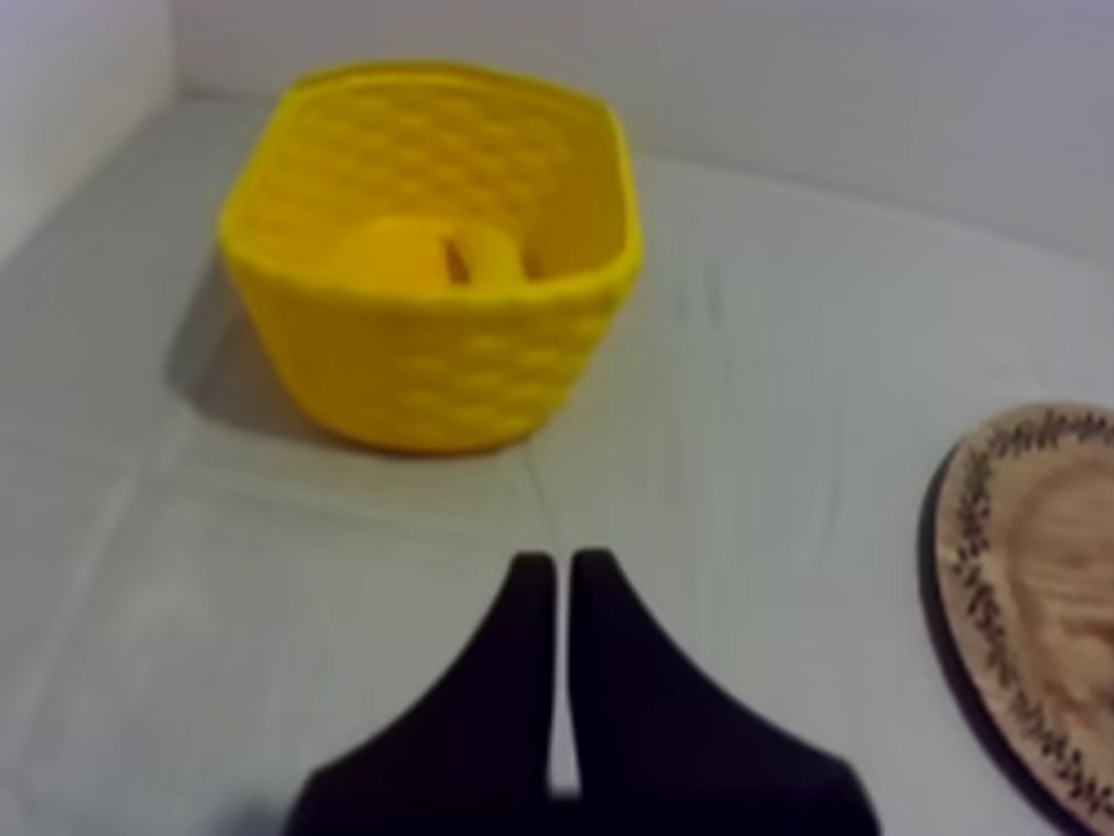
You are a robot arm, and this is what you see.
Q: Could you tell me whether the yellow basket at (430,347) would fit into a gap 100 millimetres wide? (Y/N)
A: N
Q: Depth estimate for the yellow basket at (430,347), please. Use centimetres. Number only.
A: 37
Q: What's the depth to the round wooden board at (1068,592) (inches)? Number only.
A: 16
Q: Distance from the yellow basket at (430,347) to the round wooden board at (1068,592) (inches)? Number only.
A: 14
